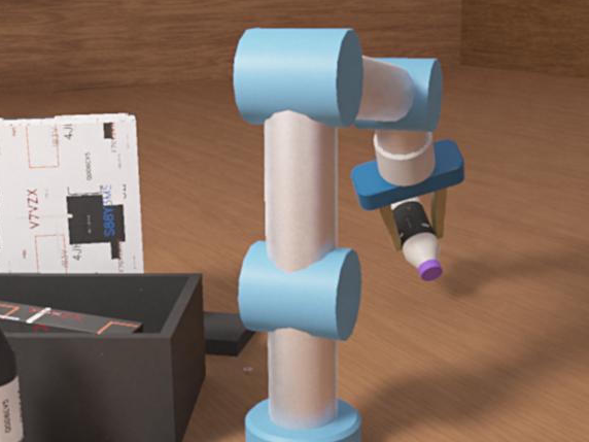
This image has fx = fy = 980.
Can you tell me which is farther away, the point at (198, 357) or the bottle at (417, 238)?
the bottle at (417, 238)

Could you work out the distance between the point at (260, 229) and the bottle at (417, 238), in centimeters? A rough figure will do. Spell it out.
forty-nine centimetres

How far into the scene is the point at (164, 276), counting from the camera, in centimeters? A rough figure will do. Spell it out.
one hundred seven centimetres

